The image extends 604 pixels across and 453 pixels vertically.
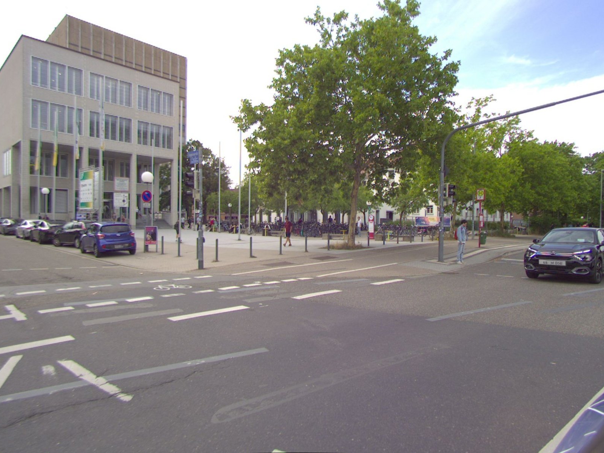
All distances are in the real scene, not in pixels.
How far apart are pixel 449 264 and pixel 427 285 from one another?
586 cm

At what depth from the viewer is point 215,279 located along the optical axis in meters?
10.3

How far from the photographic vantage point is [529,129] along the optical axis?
36.8m

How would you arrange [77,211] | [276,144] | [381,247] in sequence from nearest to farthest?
1. [276,144]
2. [381,247]
3. [77,211]

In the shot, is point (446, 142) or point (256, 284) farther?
point (446, 142)

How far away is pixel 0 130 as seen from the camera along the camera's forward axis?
150 ft

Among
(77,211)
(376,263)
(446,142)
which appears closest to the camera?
(376,263)

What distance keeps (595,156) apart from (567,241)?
236 feet

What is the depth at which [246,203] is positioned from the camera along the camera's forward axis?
162 ft

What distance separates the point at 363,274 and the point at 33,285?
28.9 feet

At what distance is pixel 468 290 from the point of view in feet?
28.8

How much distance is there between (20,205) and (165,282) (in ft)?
123

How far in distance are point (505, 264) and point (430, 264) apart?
316 centimetres

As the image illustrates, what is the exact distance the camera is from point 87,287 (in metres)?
8.56

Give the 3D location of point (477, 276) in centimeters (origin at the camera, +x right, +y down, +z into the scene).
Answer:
(529, 145, 1135)

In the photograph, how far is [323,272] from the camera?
12.0m

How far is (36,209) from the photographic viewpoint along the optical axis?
147 feet

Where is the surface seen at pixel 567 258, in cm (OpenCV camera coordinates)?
(715, 83, 1014)

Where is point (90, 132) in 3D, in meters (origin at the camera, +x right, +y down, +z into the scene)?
(-24.12, -10.28, 42.34)

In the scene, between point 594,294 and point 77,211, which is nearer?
point 594,294

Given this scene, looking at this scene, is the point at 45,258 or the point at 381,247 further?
the point at 381,247

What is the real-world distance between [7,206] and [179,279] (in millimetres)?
48137

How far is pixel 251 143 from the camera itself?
1751 centimetres
